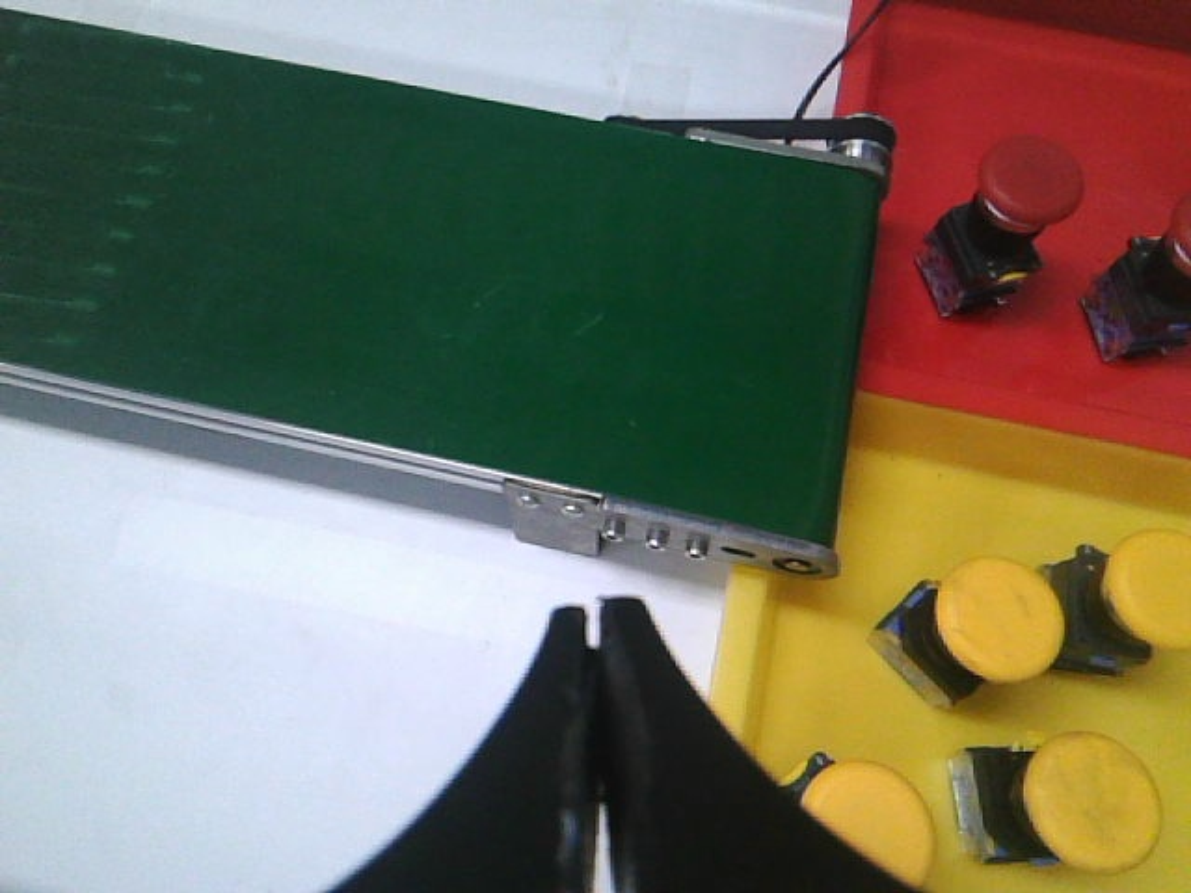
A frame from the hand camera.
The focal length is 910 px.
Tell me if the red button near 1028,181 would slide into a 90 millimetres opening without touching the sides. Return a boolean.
True
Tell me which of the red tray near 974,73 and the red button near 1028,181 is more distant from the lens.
The red tray.
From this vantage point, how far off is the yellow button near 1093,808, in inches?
Approx. 10.3 inches.
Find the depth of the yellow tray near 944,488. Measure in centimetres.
Approx. 37.3 centimetres.
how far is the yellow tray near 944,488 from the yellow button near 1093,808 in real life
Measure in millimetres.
Approx. 139 millimetres.
